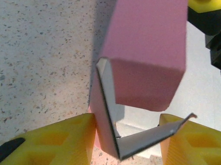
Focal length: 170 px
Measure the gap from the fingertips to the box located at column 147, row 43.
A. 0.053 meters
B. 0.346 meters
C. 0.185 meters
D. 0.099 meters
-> A.
